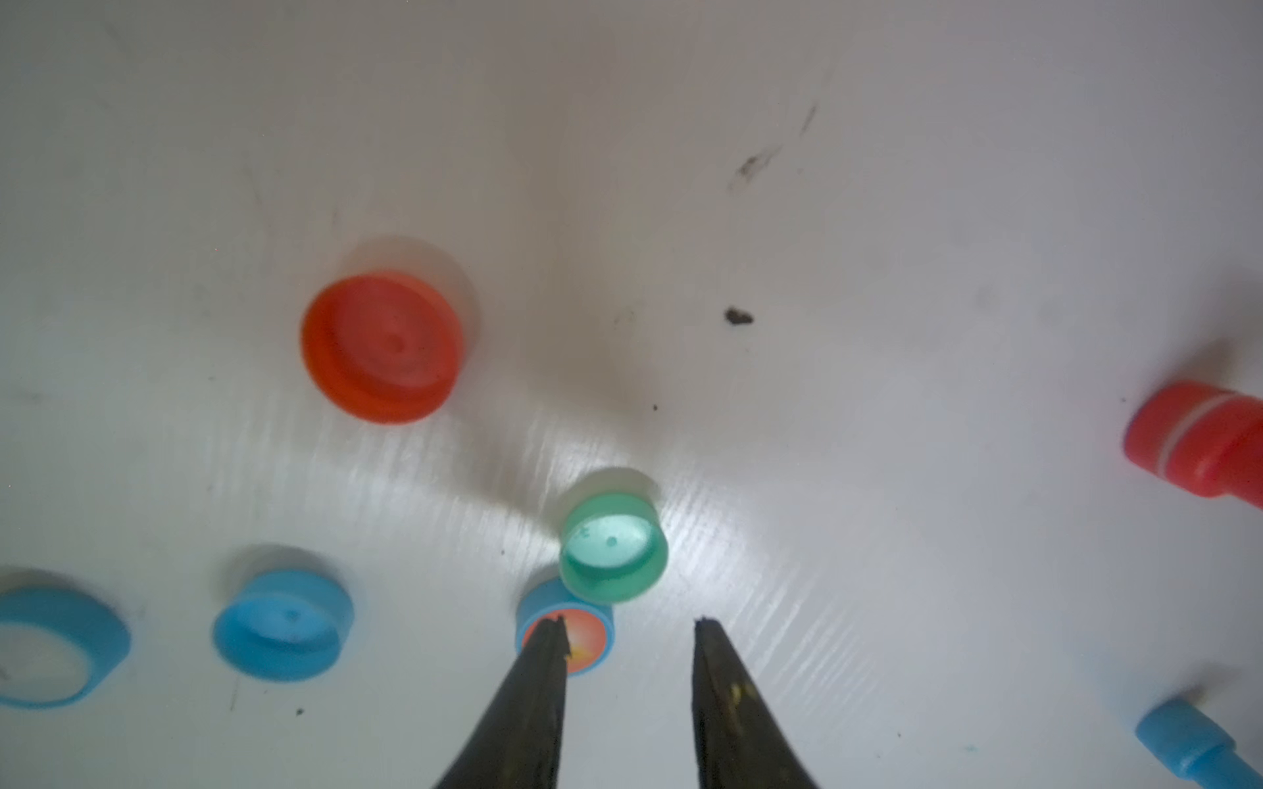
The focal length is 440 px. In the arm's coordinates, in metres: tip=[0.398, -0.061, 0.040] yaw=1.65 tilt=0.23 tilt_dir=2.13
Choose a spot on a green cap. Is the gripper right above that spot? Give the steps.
Green cap: at (612, 535)
Going straight down, the gripper lands at: (617, 586)
Gap right in the image: about 0.000 m
Gap up in the image: about 0.011 m
Image right, in the arm's axes = (cos(yaw), sin(yaw)) = (cos(1.65), sin(1.65)) = (-0.079, 0.997)
Image up, in the arm's axes = (-sin(yaw), cos(yaw)) = (-0.997, -0.079)
Move = gap right * image right + gap up * image up = 0.000 * (-0.079, 0.997) + 0.011 * (-0.997, -0.079) = (-0.011, -0.001) m
Target = tip + move = (0.398, -0.061) + (-0.011, -0.001) = (0.387, -0.062) m
Distance to move = sqrt((-0.011)^2 + (-0.001)^2) = 0.011 m
Lined up (within 0.02 m)? 0.011 < 0.02, so yes
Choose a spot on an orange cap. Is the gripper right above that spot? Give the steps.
Orange cap: at (383, 343)
Going straight down, the gripper lands at: (617, 586)
Gap right in the image: about -0.043 m
Gap up in the image: about 0.059 m
Image right, in the arm's axes = (cos(yaw), sin(yaw)) = (cos(1.65), sin(1.65)) = (-0.079, 0.997)
Image up, in the arm's axes = (-sin(yaw), cos(yaw)) = (-0.997, -0.079)
Move = gap right * image right + gap up * image up = -0.043 * (-0.079, 0.997) + 0.059 * (-0.997, -0.079) = (-0.055, -0.048) m
Target = tip + move = (0.398, -0.061) + (-0.055, -0.048) = (0.343, -0.109) m
Distance to move = sqrt((-0.055)^2 + (-0.048)^2) = 0.073 m
Lined up (within 0.02 m)? 0.073 >= 0.02, so no
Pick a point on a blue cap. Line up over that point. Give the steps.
Blue cap: at (283, 628)
Going straight down, the gripper lands at: (617, 586)
Gap right in the image: about -0.080 m
Gap up in the image: about -0.007 m
Image right, in the arm's axes = (cos(yaw), sin(yaw)) = (cos(1.65), sin(1.65)) = (-0.079, 0.997)
Image up, in the arm's axes = (-sin(yaw), cos(yaw)) = (-0.997, -0.079)
Move = gap right * image right + gap up * image up = -0.080 * (-0.079, 0.997) + (-0.007) * (-0.997, -0.079) = (0.013, -0.079) m
Target = tip + move = (0.398, -0.061) + (0.013, -0.079) = (0.411, -0.140) m
Distance to move = sqrt(0.013^2 + (-0.079)^2) = 0.080 m
Lined up before the move (within 0.02 m)? 0.080 >= 0.02, so no
